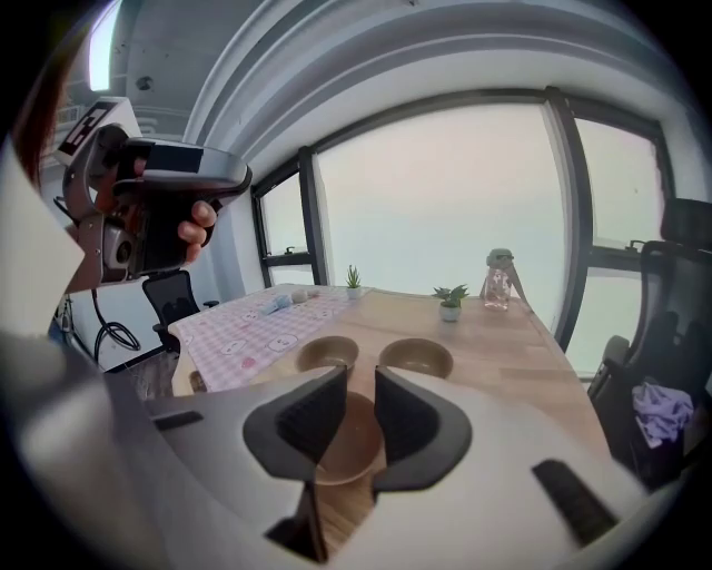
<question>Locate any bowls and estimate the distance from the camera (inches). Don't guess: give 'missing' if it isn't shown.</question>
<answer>(x=418, y=360), 11.0 inches</answer>
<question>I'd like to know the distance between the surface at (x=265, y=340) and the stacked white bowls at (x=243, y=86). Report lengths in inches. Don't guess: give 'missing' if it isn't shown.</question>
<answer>missing</answer>
